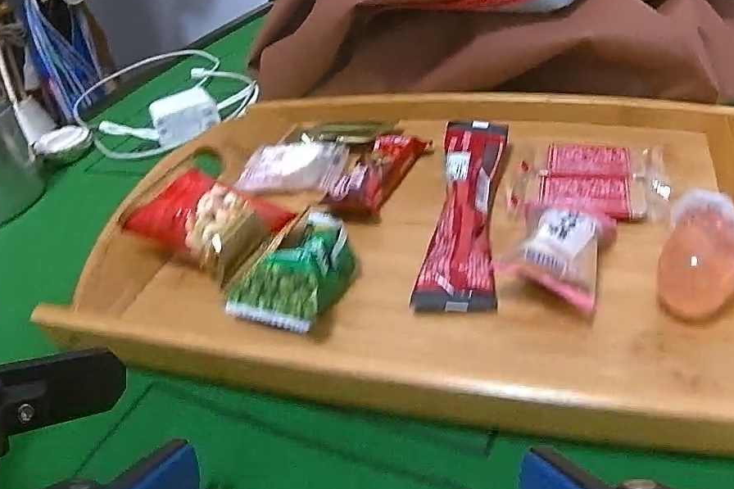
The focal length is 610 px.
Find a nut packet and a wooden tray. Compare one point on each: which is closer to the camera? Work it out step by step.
Nut packet: pixel (302, 273), depth ≈ 25.8 cm
Wooden tray: pixel (680, 377), depth ≈ 20.7 cm
Comparison: 20.7 < 25.8
Closer to the camera: wooden tray
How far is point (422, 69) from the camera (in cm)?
40.7
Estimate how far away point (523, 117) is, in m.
0.380
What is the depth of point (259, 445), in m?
0.236
